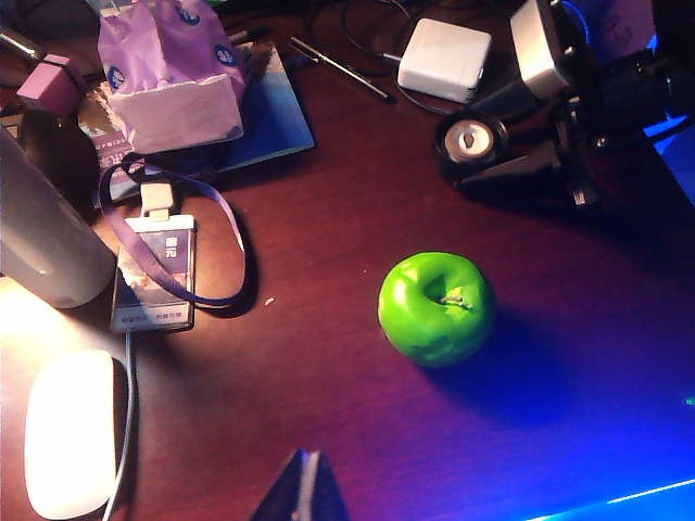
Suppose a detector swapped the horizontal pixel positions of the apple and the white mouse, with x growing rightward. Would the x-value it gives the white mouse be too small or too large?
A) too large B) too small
A) too large
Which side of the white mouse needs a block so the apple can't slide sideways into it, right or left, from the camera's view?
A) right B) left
A) right
